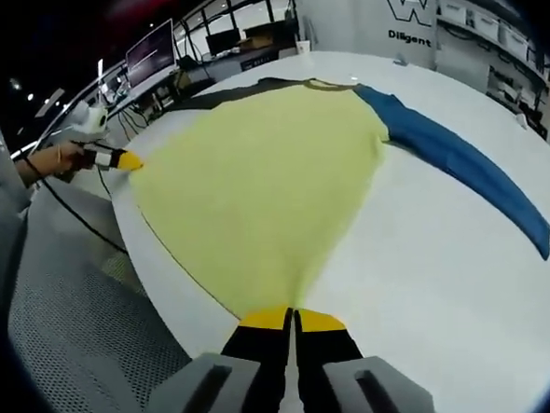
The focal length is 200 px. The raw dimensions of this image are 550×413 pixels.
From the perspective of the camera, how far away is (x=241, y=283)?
0.136 metres

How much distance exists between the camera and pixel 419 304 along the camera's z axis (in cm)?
9.6

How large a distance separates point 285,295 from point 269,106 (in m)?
0.317

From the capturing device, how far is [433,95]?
1.033 feet

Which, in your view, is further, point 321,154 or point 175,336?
point 321,154

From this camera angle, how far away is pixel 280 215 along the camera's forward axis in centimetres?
16.8

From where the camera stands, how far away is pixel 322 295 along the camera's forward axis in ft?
0.394

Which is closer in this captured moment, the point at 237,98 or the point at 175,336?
the point at 175,336

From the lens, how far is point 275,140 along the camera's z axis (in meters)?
0.246

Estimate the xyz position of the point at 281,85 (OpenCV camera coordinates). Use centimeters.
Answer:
(1.2, -28.9, 40.5)

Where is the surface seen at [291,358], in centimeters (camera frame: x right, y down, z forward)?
(0.9, 9.3, 9.4)

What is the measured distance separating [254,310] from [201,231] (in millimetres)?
91

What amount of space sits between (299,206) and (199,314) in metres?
0.122

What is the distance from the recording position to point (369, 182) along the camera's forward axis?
17.2 cm

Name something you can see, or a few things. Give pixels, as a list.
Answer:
- white pillar (416, 22)

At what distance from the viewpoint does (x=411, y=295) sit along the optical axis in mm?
102

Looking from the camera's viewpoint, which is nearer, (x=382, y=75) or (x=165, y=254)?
(x=165, y=254)

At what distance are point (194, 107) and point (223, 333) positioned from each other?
534mm
